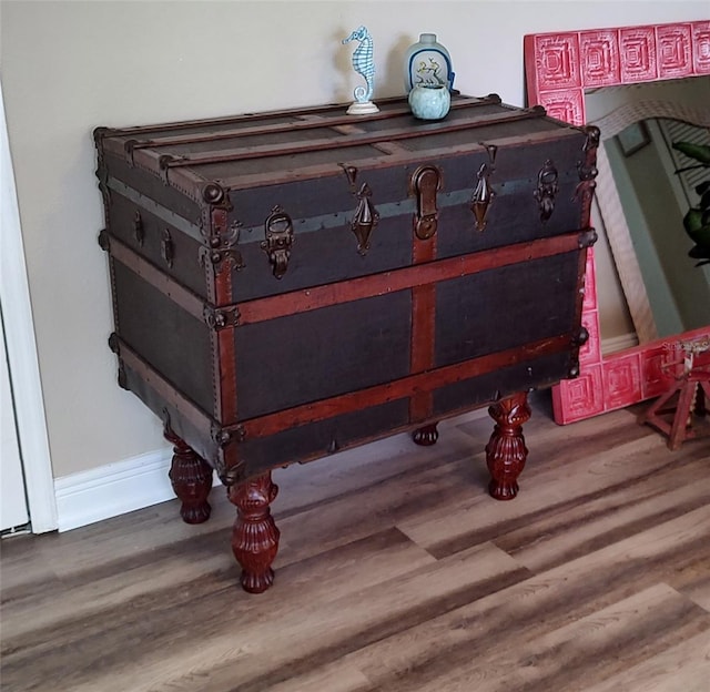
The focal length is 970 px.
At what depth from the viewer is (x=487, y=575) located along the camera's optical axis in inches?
89.6

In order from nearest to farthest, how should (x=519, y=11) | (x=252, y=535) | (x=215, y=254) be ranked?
(x=215, y=254) < (x=252, y=535) < (x=519, y=11)

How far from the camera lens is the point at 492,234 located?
85.7 inches

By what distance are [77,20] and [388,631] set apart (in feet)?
4.86

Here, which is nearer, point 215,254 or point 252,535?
point 215,254

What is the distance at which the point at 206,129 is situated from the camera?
7.28 feet

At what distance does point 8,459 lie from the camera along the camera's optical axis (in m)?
2.37

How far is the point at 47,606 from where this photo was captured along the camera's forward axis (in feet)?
7.14

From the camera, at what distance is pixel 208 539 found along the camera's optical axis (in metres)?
2.41

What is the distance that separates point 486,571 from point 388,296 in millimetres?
712

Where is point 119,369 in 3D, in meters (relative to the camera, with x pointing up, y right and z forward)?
(-0.06, -0.58, 2.40)

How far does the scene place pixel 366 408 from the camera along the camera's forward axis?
213 cm

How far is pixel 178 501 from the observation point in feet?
8.45

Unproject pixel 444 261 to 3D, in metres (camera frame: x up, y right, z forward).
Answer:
(0.18, 0.19, 2.11)

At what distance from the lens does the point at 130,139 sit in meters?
2.10

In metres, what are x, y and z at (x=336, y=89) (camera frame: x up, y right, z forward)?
(0.65, -0.05, 2.48)

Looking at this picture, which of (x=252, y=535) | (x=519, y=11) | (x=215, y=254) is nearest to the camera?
(x=215, y=254)

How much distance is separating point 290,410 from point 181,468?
0.53 m

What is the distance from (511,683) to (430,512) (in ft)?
2.10

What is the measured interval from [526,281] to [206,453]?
835 millimetres

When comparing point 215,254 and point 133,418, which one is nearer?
point 215,254

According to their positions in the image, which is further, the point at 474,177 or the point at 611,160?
the point at 611,160

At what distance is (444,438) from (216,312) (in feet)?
4.04
